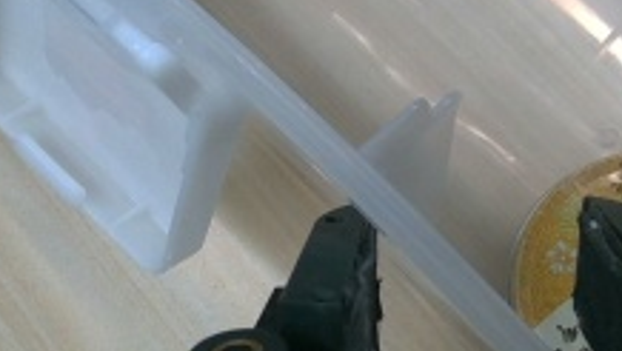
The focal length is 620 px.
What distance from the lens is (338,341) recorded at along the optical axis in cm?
7.2

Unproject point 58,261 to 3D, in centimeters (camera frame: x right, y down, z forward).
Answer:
(-7.1, 2.5, 19.3)

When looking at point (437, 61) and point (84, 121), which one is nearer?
point (84, 121)

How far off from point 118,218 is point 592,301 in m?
0.091

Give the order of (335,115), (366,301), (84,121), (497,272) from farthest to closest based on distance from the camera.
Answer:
(335,115) → (497,272) → (84,121) → (366,301)

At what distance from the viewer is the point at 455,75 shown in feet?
0.603

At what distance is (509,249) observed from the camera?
0.168 meters

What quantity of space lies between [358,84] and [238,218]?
5.3 cm

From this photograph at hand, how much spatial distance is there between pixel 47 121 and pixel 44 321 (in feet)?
0.255

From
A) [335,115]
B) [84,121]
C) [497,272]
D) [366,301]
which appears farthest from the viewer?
[335,115]

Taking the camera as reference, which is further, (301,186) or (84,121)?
(301,186)

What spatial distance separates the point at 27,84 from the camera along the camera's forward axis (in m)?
0.136

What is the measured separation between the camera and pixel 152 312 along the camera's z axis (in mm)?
184

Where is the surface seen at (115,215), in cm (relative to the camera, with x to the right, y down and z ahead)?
(-3.7, 0.8, 13.0)

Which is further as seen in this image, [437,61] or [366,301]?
[437,61]

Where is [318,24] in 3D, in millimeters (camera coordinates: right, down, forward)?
(3, -46, 196)

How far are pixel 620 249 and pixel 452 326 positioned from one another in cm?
9.0

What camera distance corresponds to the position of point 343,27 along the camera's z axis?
0.636 feet

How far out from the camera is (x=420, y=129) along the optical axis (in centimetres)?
17.8

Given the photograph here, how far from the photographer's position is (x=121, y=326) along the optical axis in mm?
184

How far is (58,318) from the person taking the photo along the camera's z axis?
189 millimetres

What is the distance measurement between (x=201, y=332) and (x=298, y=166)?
54mm
